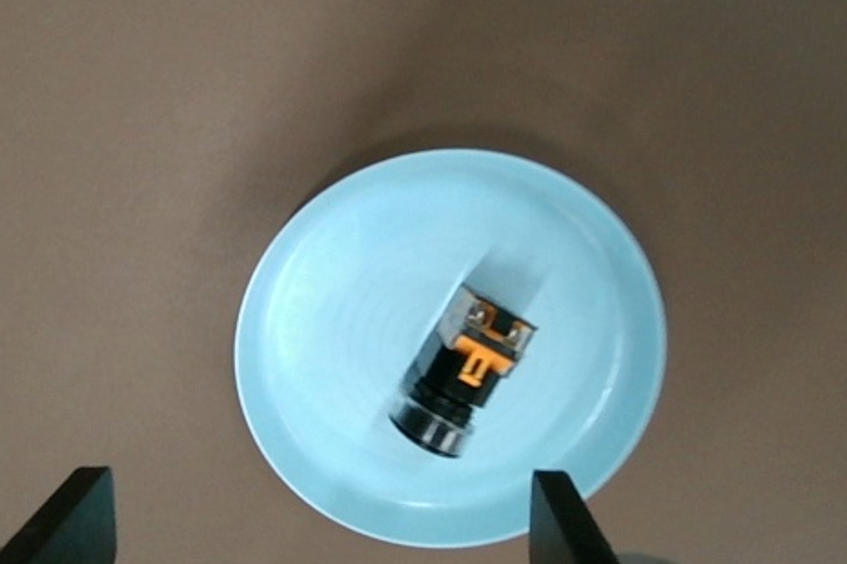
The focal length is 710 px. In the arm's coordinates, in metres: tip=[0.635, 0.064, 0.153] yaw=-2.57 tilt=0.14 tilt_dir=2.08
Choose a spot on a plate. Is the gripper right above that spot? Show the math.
Plate: pixel (326, 344)
Spot straight below the gripper: (347, 309)
Offset right in the picture ≈ -0.009 m
Offset up in the picture ≈ -0.017 m
Picture right, in the arm's axes = (cos(yaw), sin(yaw)) = (cos(-2.57), sin(-2.57)) = (-0.841, -0.541)
Picture up, in the arm's axes = (-sin(yaw), cos(yaw)) = (0.541, -0.841)
Move = offset right * picture right + offset up * picture up = -0.009 * (-0.841, -0.541) + (-0.017) * (0.541, -0.841) = (-0.002, 0.019) m
New position = tip + move = (0.635, 0.064) + (-0.002, 0.019) = (0.633, 0.083) m
Length of the move = sqrt((-0.002)^2 + 0.019^2) = 0.019 m
Lined up (within 0.02 m)? 0.019 < 0.02, so yes
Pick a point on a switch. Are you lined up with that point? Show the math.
Switch: pixel (469, 377)
Spot straight below the gripper: (347, 309)
Offset right in the picture ≈ 0.050 m
Offset up in the picture ≈ -0.019 m
Picture right, in the arm's axes = (cos(yaw), sin(yaw)) = (cos(-2.57), sin(-2.57)) = (-0.841, -0.541)
Picture up, in the arm's axes = (-sin(yaw), cos(yaw)) = (0.541, -0.841)
Move = offset right * picture right + offset up * picture up = 0.050 * (-0.841, -0.541) + (-0.019) * (0.541, -0.841) = (-0.052, -0.011) m
New position = tip + move = (0.635, 0.064) + (-0.052, -0.011) = (0.583, 0.053) m
Length of the move = sqrt((-0.052)^2 + (-0.011)^2) = 0.053 m
Lined up (within 0.02 m)? 0.053 >= 0.02, so no
